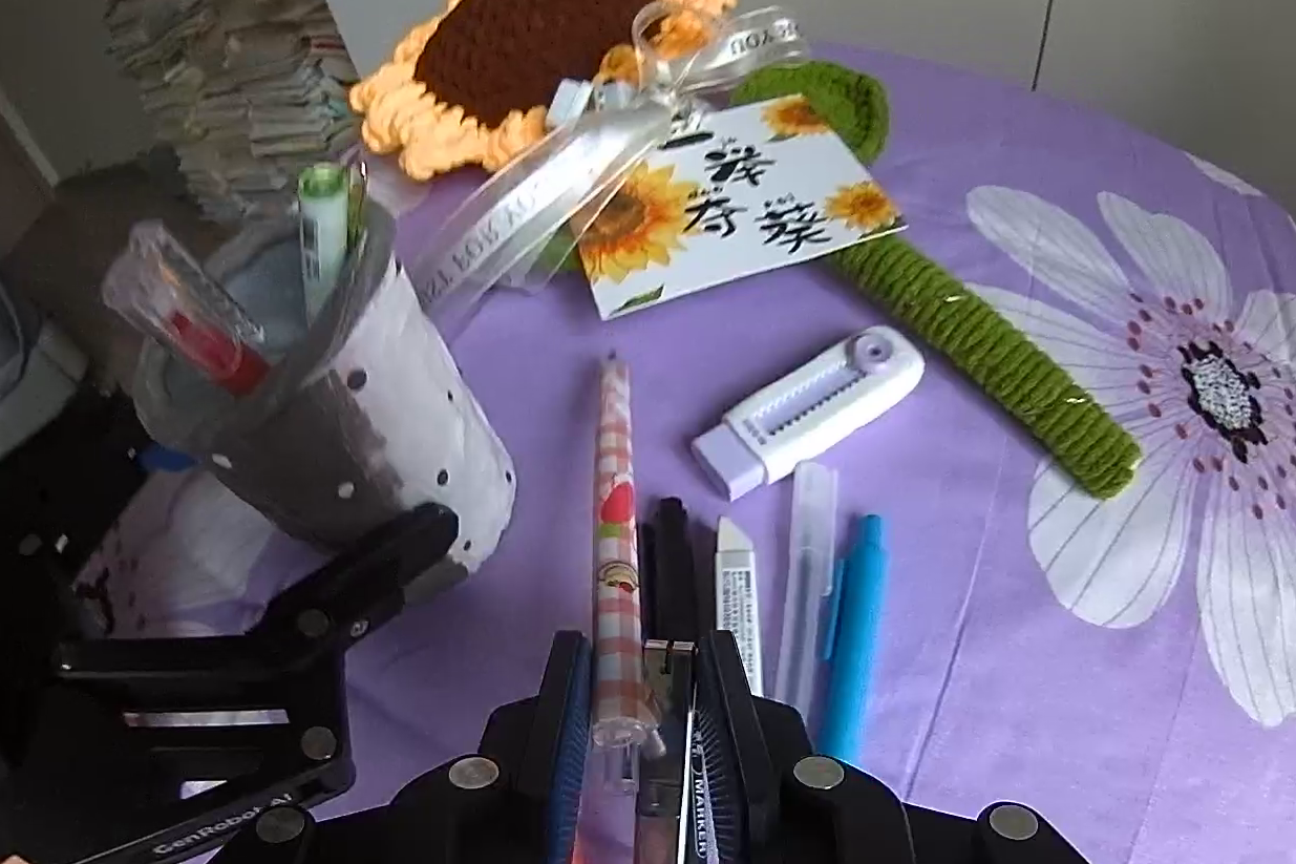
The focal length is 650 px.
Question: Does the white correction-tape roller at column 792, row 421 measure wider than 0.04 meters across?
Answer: Nope

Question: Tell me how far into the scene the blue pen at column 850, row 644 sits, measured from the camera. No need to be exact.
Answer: The camera is 16 centimeters from the blue pen at column 850, row 644.

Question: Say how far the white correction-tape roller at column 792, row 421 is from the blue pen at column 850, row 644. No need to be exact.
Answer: I'd say 7 centimeters.

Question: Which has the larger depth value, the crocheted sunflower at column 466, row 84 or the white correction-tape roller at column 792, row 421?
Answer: The crocheted sunflower is the more distant one.

